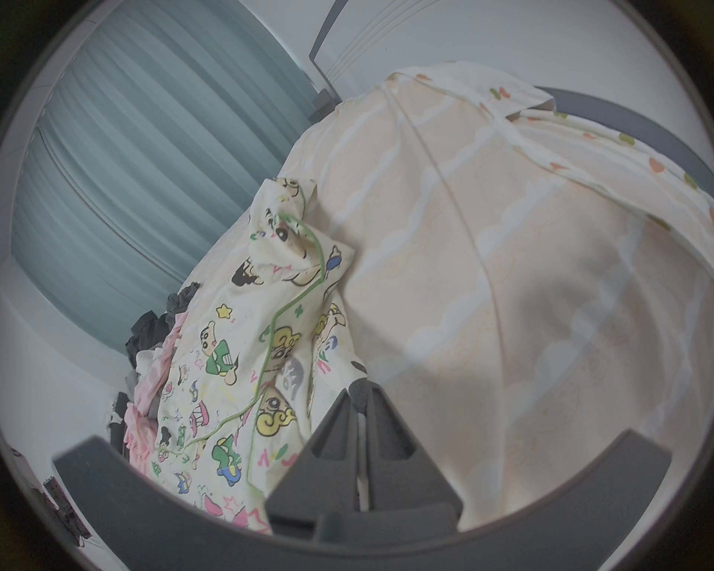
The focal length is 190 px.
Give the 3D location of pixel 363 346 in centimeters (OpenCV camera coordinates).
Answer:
(0.4, 3.8, 11.8)

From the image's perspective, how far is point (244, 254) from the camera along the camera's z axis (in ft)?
1.352

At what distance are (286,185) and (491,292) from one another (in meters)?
0.234

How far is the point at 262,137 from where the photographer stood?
3.338ft

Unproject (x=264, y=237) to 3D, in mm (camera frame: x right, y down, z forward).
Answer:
(-85, -45, 164)

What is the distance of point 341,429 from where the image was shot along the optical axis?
6.1cm

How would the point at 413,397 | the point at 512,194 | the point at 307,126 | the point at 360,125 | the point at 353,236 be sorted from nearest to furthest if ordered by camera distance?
1. the point at 413,397
2. the point at 512,194
3. the point at 353,236
4. the point at 360,125
5. the point at 307,126

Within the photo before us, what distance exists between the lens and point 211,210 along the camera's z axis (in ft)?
3.666

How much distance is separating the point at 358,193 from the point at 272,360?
0.174 meters

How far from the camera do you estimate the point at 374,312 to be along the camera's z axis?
4.99 inches

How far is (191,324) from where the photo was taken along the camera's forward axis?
39.6 centimetres

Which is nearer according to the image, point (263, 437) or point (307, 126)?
point (263, 437)

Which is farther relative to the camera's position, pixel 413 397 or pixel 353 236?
pixel 353 236

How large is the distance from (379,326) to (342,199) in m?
0.148

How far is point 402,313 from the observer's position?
0.376ft

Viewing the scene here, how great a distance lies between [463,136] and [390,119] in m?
0.087

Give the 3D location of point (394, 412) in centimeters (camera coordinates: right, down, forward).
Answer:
(1.4, 4.9, 6.5)

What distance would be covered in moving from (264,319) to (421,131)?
0.771 ft

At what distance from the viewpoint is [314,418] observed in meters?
0.105

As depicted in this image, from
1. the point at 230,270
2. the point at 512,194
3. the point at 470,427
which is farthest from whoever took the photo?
the point at 230,270

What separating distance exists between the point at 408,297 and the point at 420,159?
5.17 inches

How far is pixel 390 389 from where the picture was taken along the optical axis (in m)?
0.096
